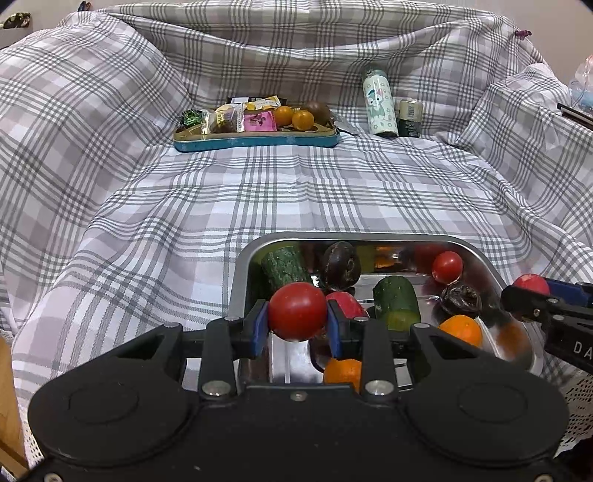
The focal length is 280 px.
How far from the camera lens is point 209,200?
31.6 centimetres

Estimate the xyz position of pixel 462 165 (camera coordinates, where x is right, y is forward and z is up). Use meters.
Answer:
(0.336, 0.484, 0.158)

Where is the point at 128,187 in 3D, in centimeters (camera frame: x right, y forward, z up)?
(-24.1, 32.9, 7.8)

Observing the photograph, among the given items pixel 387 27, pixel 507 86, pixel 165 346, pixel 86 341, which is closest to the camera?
pixel 165 346

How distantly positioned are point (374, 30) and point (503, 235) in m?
0.535

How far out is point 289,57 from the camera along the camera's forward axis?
0.502 meters

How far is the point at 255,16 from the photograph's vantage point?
443mm

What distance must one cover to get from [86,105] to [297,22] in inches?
18.15

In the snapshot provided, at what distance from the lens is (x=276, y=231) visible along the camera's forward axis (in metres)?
0.260

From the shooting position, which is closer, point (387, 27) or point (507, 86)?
point (507, 86)

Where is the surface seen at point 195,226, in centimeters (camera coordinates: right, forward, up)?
(-10.8, 27.5, 1.6)

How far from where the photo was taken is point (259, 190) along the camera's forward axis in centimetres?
34.0

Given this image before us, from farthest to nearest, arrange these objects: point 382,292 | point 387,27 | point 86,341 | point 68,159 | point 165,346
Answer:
point 387,27 → point 68,159 → point 382,292 → point 86,341 → point 165,346

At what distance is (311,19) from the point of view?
46.0 cm

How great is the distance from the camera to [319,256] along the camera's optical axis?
25.7 cm

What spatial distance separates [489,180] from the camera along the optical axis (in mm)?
406

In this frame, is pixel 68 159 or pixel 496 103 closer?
pixel 68 159

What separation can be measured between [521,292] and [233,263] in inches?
9.07

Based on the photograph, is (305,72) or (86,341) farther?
(305,72)

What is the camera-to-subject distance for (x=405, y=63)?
53.3 centimetres

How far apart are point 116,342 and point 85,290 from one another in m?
0.040

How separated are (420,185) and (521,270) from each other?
19.5 cm

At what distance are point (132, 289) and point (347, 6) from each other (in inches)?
25.51
